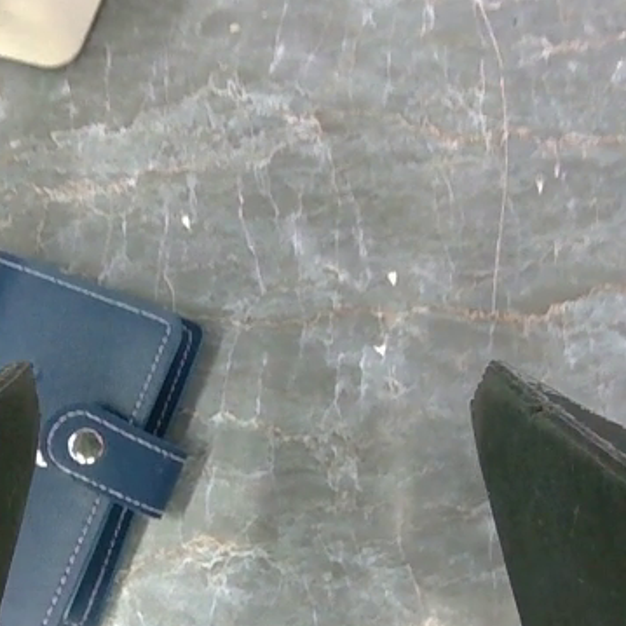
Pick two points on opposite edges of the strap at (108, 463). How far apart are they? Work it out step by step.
Actual size ≈ 2.1 cm
Edge pixels: (96, 489), (130, 422)
Apparent size = √((130 - 96)² + (489 - 422)²) = 75 px
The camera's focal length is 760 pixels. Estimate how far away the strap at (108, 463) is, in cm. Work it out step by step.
Depth = focal length × actual size / apparent size = 760 × 2.1 / 75 = 21.3 cm
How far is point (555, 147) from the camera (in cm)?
25.0
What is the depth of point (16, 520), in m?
0.135
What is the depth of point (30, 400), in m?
0.142
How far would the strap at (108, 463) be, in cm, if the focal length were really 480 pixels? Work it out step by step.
Depth = focal length × actual size / apparent size = 480 × 2.1 / 75 = 13.4 cm
